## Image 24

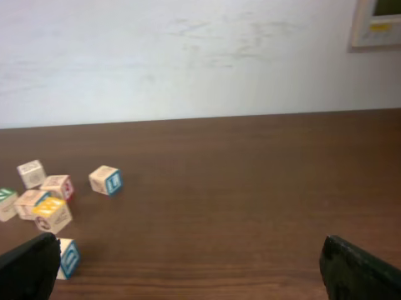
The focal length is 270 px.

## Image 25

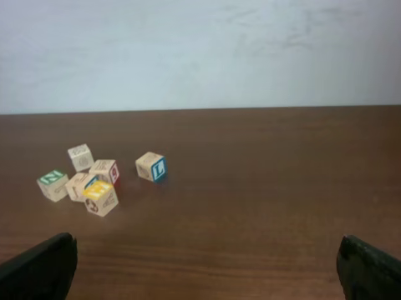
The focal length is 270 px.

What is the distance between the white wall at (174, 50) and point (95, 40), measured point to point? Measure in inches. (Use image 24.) 6.4 inches
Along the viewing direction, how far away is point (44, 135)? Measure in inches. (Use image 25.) 22.8 inches
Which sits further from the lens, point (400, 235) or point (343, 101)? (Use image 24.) point (343, 101)
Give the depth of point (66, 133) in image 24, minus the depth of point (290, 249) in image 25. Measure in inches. 11.8 inches
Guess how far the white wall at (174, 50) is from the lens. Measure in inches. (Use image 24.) 22.0 inches
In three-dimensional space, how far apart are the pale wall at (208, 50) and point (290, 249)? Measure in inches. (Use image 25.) 16.9 inches
